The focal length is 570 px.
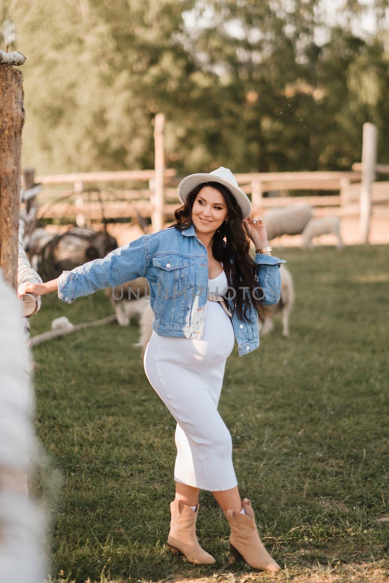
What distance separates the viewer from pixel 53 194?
1355cm

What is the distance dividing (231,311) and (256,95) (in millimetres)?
20244

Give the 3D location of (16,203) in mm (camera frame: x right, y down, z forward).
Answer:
(-673, -332, 2164)

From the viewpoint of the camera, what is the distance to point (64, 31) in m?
13.1

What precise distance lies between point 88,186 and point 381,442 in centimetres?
1136

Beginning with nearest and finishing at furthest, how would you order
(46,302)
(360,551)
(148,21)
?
(360,551) → (46,302) → (148,21)

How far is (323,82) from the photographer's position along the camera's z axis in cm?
2106

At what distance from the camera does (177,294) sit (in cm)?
244

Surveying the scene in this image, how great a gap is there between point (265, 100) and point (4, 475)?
21778 millimetres

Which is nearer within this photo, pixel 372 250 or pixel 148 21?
pixel 372 250

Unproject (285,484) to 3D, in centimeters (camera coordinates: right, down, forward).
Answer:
(51, 108, 320)

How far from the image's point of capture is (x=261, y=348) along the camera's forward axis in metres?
5.80

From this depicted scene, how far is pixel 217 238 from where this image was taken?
8.68 feet

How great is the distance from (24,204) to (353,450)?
5.24m

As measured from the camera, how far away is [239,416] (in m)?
4.10

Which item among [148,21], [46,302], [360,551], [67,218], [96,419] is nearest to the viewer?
[360,551]

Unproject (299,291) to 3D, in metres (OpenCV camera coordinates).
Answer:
(1.56, 0.00, 8.55)

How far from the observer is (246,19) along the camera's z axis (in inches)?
782

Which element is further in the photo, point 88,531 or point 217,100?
point 217,100

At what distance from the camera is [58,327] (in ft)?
19.6

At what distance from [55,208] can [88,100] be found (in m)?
6.64

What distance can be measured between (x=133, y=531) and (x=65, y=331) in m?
3.49

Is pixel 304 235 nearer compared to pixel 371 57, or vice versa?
pixel 304 235
